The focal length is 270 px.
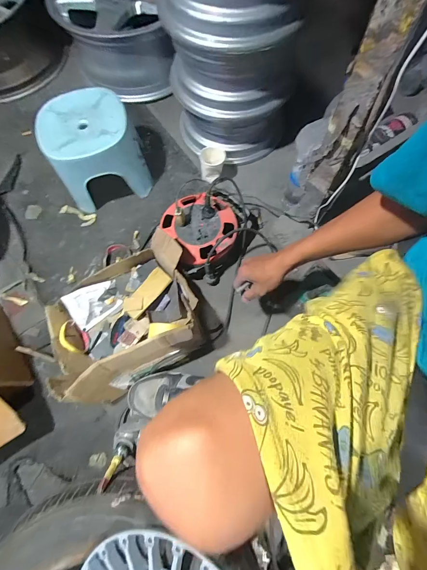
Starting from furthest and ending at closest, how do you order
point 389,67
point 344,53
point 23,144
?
point 23,144
point 344,53
point 389,67

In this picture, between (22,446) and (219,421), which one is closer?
(219,421)

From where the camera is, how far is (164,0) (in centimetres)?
55.9

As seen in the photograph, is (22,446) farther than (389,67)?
Yes

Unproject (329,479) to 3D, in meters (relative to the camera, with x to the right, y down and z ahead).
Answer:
(0.073, 0.122, 0.168)

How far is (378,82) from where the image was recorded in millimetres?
340

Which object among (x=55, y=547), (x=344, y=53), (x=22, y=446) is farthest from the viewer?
(x=344, y=53)

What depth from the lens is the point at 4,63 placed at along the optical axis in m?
0.908

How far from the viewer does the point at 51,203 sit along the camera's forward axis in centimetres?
84.9

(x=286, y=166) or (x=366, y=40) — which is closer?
(x=366, y=40)

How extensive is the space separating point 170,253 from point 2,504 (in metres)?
0.683

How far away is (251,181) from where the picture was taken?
835 millimetres

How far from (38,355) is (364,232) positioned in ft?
2.345

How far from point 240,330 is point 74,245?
55.8cm

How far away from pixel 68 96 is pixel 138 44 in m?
0.291

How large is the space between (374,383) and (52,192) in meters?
0.998

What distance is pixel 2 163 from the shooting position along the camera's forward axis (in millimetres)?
864

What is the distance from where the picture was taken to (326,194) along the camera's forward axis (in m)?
0.539

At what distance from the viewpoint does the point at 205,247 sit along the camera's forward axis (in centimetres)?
68.1

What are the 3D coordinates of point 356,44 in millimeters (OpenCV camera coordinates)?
(445, -746, 834)

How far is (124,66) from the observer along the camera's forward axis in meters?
0.904

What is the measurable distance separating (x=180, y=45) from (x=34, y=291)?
0.731 metres

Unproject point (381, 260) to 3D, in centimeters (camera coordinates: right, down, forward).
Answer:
(21.9, -3.2, 35.1)
